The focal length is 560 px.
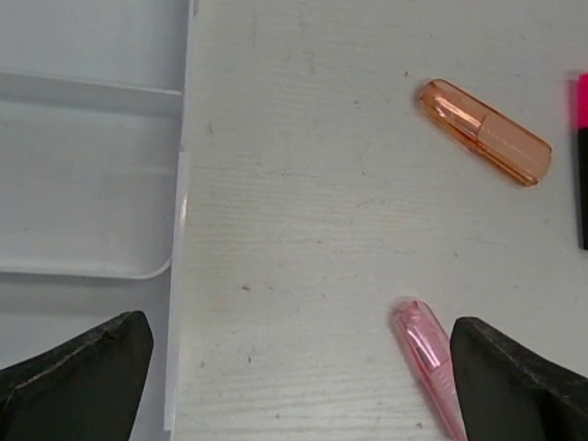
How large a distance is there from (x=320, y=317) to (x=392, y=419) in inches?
2.71

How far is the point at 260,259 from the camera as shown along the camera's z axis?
0.923ft

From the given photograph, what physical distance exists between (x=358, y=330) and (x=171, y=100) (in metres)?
0.147

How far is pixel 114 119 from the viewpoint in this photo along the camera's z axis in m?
0.268

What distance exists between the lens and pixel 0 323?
0.250 meters

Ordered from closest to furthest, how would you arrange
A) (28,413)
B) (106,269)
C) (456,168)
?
(28,413) → (106,269) → (456,168)

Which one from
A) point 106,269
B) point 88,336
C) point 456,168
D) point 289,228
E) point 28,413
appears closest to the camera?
point 28,413

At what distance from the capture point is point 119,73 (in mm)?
270

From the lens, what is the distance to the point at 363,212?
0.296 m

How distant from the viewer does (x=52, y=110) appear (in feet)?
0.857

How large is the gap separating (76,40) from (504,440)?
0.822ft

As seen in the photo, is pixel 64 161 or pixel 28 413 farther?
pixel 64 161

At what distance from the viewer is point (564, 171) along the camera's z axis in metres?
0.327

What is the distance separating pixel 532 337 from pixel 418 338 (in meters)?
0.079

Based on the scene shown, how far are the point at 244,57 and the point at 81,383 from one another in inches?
8.42

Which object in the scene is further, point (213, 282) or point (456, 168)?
point (456, 168)

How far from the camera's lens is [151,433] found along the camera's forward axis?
24.2 cm

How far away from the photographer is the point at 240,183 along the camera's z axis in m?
0.283

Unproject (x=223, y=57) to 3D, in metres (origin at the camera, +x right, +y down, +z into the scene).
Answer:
(-0.035, -0.082, 0.287)

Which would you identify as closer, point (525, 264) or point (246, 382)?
point (246, 382)

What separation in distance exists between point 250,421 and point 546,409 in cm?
21.1

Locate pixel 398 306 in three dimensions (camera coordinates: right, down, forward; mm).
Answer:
(57, 47, 295)

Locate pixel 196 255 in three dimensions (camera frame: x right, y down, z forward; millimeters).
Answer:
(-48, 18, 274)
